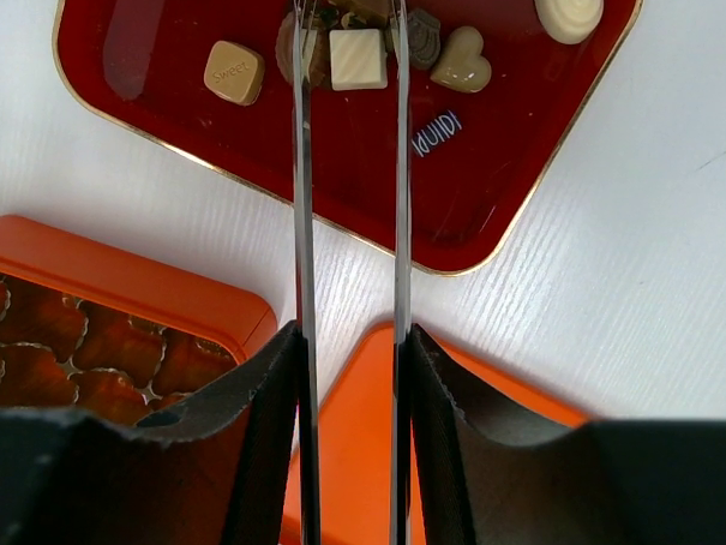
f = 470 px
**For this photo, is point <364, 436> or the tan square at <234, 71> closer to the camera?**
the tan square at <234, 71>

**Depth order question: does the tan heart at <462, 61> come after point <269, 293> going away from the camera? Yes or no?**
no

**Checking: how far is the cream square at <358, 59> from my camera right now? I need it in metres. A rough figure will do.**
0.22m

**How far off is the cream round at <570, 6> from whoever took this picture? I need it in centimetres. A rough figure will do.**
21cm

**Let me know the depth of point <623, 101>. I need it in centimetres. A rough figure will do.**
23cm

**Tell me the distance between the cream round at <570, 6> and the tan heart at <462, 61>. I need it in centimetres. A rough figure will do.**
5cm

